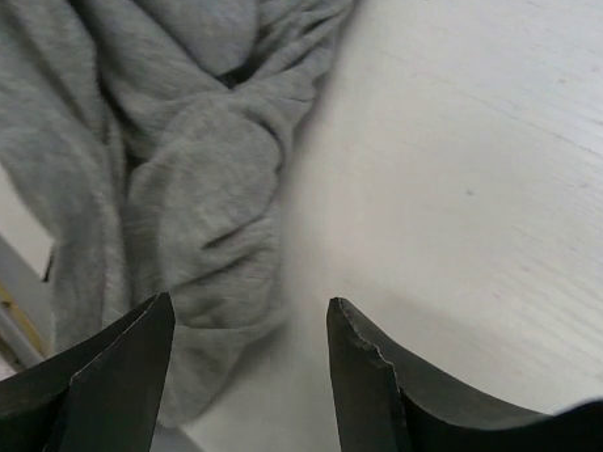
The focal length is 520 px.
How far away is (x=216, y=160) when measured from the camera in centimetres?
17.8

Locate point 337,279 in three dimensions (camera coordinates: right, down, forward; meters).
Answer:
(0.013, 0.020, 0.189)

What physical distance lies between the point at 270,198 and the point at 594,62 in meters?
0.12

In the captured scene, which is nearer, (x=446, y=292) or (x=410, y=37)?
(x=446, y=292)

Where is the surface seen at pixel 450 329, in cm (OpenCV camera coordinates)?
(4.9, 3.4, 17.0)

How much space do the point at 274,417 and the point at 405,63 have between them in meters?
0.14

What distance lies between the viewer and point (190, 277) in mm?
174

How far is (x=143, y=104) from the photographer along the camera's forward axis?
19.6 cm

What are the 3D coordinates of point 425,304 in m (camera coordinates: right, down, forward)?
(0.042, 0.027, 0.176)

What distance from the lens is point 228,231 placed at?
17.3 centimetres

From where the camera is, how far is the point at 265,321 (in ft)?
0.60

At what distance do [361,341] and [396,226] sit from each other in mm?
85

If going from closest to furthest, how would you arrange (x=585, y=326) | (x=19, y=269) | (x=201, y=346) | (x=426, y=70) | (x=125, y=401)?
(x=125, y=401) < (x=585, y=326) < (x=201, y=346) < (x=426, y=70) < (x=19, y=269)

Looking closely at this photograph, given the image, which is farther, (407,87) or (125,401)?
(407,87)

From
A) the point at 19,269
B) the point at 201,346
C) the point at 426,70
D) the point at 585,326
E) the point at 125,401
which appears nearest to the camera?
the point at 125,401

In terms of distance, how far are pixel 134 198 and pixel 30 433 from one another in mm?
131

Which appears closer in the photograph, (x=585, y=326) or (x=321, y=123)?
(x=585, y=326)

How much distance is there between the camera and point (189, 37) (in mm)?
195

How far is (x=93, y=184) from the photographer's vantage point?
17.4 cm

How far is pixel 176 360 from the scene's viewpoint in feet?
0.59

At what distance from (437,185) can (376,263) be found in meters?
0.04

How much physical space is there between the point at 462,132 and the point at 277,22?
8.3 cm

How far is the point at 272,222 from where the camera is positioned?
0.18 m
